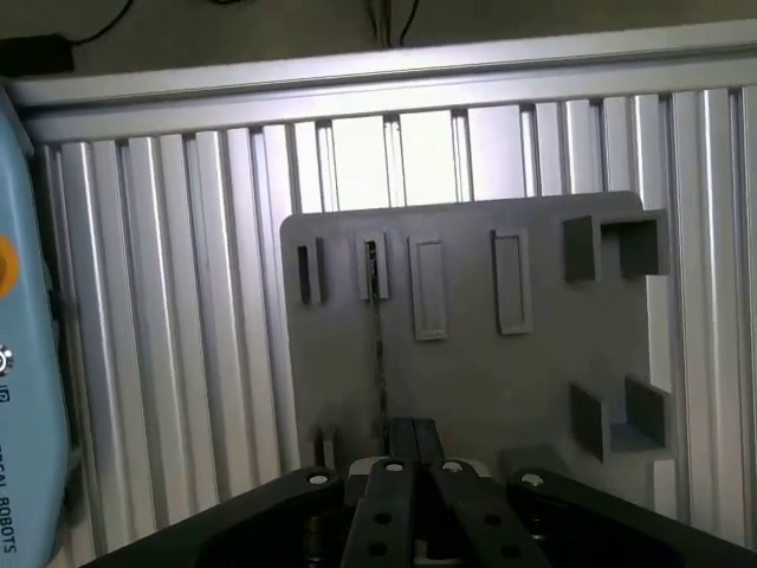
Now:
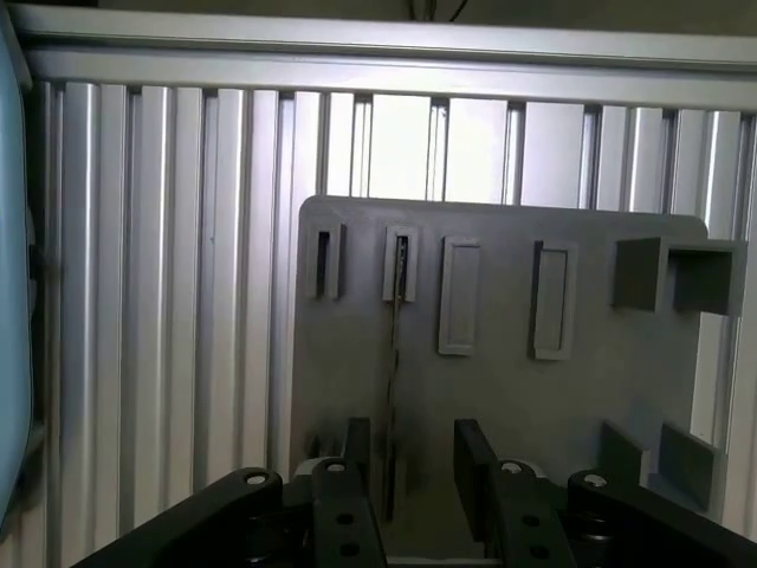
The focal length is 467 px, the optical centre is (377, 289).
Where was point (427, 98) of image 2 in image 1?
[380, 117]
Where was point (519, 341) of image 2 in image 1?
[487, 320]
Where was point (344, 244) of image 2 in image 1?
[322, 254]
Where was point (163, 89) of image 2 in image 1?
[147, 139]
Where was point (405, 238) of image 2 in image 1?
[372, 243]
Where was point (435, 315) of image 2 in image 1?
[410, 306]
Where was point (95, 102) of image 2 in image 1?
[89, 158]
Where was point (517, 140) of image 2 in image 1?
[464, 142]
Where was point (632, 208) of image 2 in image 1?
[573, 190]
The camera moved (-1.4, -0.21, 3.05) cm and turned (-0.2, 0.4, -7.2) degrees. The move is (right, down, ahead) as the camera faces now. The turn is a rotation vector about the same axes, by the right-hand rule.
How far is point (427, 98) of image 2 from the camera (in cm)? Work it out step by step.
In image 1: (380, 117)
Lens distortion: small
Without the rotation = (380, 117) rotated by (0.2, -0.4, 7.2) degrees = (398, 117)
Disparity in x = 398 − 427 = -29 px
Pixels from centre = 398 − 377 = 21 px
Depth = (focal length × move right − pixels from centre × move ahead) ÷ disparity = (467 × (-1.4) − 21 × 3.05) ÷ (-29) = (-653.8 − 64.05) ÷ (-29) = -717.85 ÷ (-29) = 24.8 cm
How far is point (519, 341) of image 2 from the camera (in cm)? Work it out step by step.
In image 1: (487, 320)
Lens distortion: small
Without the rotation = (487, 320) rotated by (0.2, -0.4, 7.2) degrees = (479, 332)
Disparity in x = 479 − 519 = -40 px
Pixels from centre = 479 − 377 = 102 px
Depth = (focal length × move right − pixels from centre × move ahead) ÷ disparity = (467 × (-1.4) − 102 × 3.05) ÷ (-40) = (-653.8 − 311.1) ÷ (-40) = -964.9 ÷ (-40) = 24.1 cm
